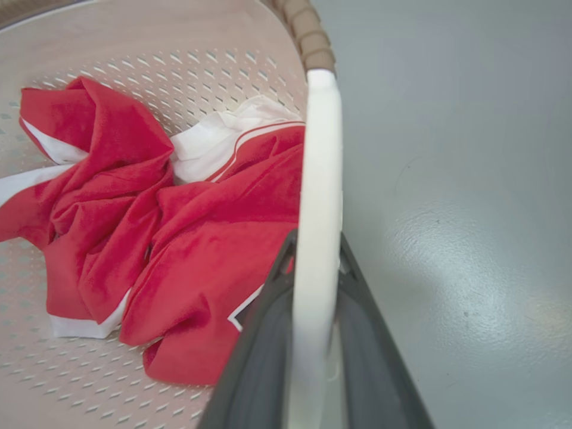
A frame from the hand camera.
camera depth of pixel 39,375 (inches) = 7.8
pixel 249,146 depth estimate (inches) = 7.6
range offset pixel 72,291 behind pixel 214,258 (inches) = 1.3
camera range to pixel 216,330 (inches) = 6.6
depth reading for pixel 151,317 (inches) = 7.7
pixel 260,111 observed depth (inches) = 7.7
